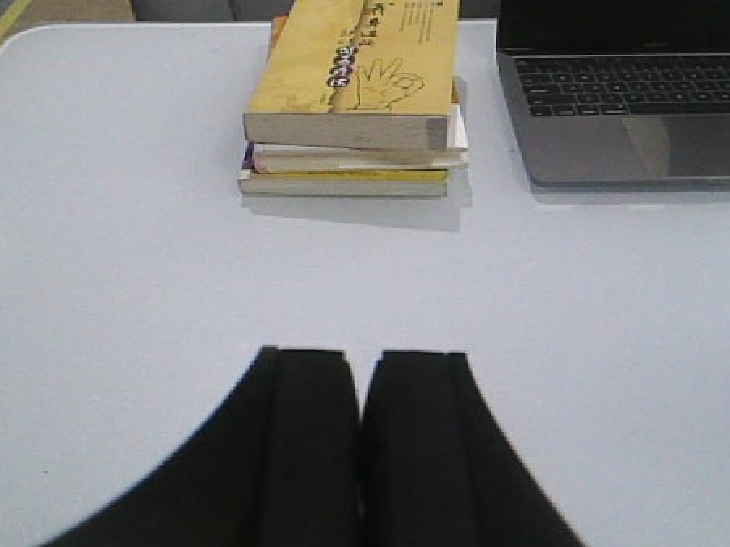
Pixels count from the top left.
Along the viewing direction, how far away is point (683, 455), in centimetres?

41.2 cm.

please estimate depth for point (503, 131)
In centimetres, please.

64.5 cm.

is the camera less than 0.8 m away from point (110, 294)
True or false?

True.

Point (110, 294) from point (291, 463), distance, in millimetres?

442 mm.

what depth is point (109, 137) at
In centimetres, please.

64.1 cm.

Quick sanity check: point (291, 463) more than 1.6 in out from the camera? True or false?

True.

